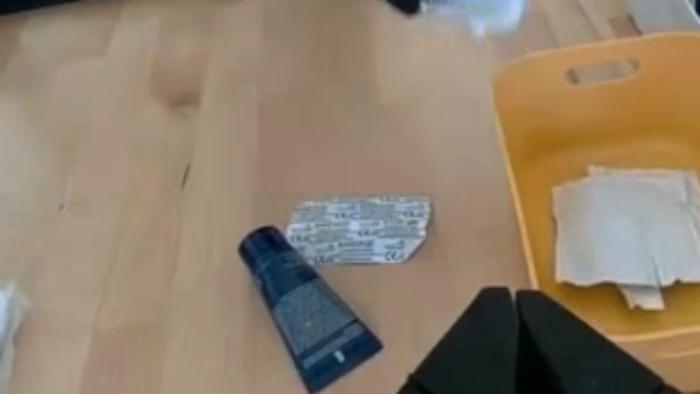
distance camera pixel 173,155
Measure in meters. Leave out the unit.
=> 0.561
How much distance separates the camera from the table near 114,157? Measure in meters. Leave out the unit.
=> 0.573
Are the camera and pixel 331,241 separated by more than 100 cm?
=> no
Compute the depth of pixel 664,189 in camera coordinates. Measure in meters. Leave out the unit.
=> 0.423
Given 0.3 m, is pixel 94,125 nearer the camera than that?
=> no
